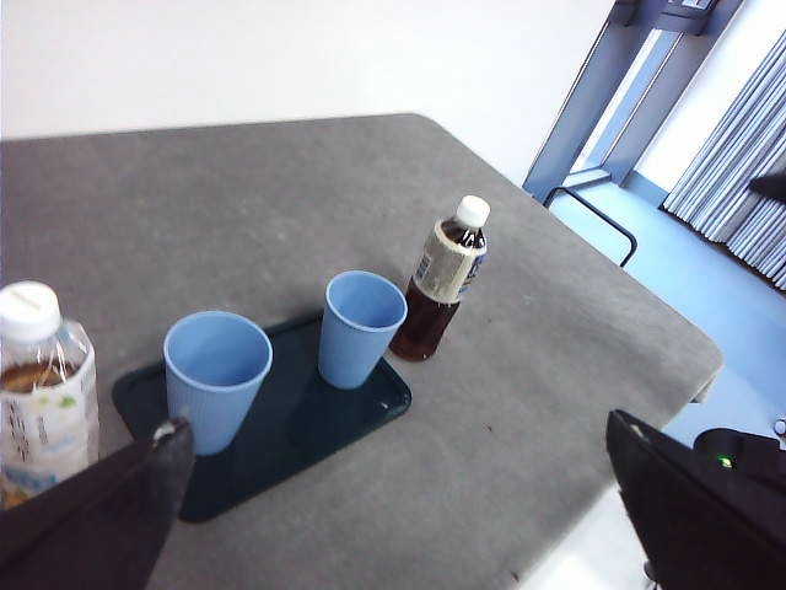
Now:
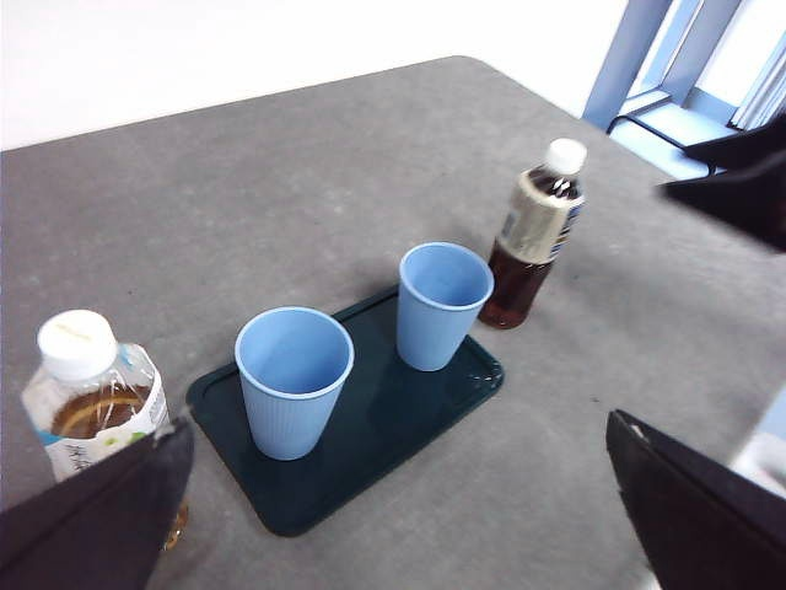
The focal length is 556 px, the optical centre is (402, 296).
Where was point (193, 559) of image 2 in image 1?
hidden
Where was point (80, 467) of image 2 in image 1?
[13, 423]
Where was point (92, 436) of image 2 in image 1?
[28, 393]
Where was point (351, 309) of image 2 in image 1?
[281, 326]
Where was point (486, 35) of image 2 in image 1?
[440, 99]
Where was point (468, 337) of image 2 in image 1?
[383, 360]
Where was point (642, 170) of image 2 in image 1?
[562, 234]
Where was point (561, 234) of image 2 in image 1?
[467, 278]
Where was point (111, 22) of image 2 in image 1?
[88, 41]
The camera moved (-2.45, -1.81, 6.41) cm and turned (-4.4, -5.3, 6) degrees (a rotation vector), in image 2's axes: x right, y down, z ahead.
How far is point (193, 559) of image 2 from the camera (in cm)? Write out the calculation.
Match in image 1: hidden, so can't triangulate
Estimated depth ~ 40.1 cm
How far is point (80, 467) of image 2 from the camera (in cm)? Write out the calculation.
Match in image 1: (13, 423)
Lens distortion: small
Corrected for the turn = (13, 423) rotated by (4.4, 5.3, -6) degrees = (102, 407)
Shift in y = 407 - 467 = -60 px
Pixels from centre = 407 - 296 = 111 px
Depth = (focal length * move down - pixels from centre * move ahead) / shift = (556 * (-1.81) - 111 * 6.41) / (-60) = (-1006.36 - 711.51) / (-60) = -1717.87 / (-60) = 28.6 cm
